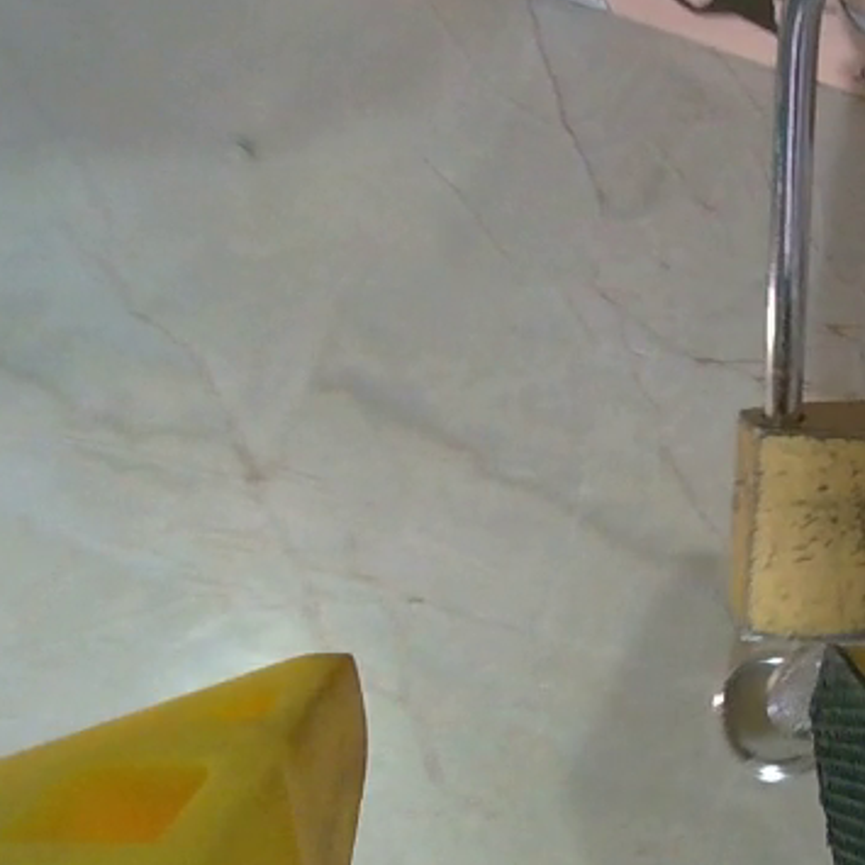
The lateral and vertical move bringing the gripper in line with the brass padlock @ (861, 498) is 30 mm right and 11 mm up.
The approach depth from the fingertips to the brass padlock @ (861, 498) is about 20 mm.
